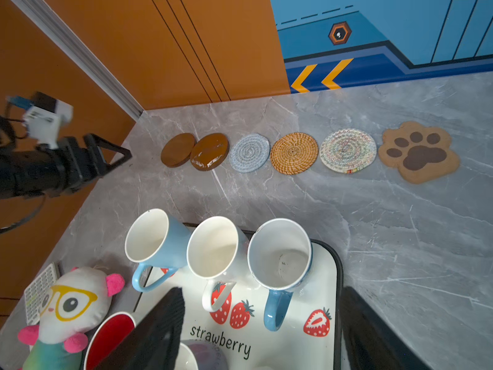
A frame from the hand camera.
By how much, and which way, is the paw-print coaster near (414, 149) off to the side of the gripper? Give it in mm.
right: 276mm

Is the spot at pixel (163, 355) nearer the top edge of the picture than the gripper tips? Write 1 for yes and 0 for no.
0

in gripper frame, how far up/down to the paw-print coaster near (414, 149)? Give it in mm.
down: 37mm

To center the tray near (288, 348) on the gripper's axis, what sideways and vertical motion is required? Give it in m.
right: 0.037m, down: 0.244m

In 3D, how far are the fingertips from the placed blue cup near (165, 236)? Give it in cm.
27.7cm

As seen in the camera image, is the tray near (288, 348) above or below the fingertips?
below

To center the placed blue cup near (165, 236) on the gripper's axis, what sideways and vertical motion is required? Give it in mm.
left: 151mm, down: 133mm

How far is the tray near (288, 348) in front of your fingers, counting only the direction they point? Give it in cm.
9.9cm

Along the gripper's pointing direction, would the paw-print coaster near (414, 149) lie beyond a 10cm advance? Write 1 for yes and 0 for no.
1

